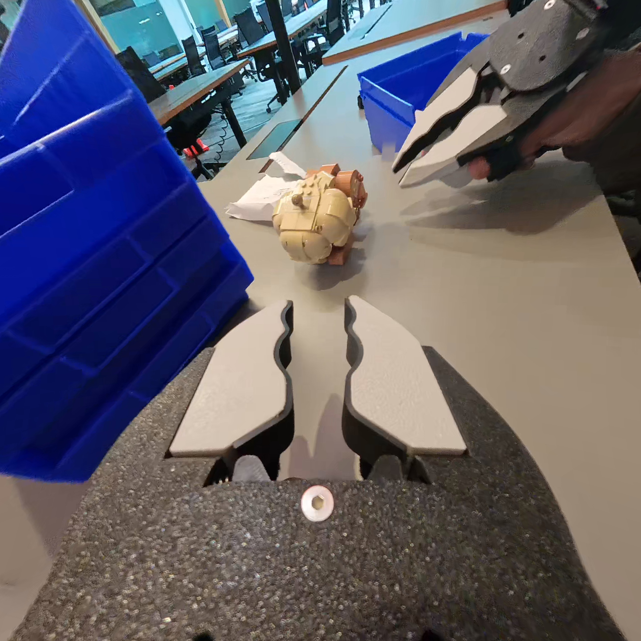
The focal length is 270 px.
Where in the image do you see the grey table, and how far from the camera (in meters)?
(468, 312), 0.213 meters

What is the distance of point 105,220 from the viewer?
0.159m

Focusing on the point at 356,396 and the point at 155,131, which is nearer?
the point at 356,396

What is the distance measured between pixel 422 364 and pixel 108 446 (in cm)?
22.7

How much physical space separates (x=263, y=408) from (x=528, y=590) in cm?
5.9

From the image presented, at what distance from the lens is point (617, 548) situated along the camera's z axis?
0.401 feet

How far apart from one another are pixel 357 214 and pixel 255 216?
156 mm

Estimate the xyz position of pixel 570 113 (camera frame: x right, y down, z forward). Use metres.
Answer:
(0.195, -0.161, 0.209)

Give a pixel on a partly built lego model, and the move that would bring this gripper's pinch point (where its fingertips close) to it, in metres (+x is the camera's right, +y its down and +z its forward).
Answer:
(317, 222), offset (-0.002, -0.076, 0.089)

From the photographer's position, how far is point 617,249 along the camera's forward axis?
21.0cm

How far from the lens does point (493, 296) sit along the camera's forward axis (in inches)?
8.50

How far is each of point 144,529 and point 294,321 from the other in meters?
0.215

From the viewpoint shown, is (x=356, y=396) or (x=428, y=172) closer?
(x=356, y=396)

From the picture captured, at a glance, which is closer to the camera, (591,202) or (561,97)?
(561,97)

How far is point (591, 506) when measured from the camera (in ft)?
0.433

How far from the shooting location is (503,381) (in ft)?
0.579

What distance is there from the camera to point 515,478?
2.25 inches

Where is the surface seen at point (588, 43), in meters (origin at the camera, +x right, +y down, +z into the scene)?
(0.172, -0.178, 0.173)

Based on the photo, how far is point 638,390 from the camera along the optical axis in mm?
154
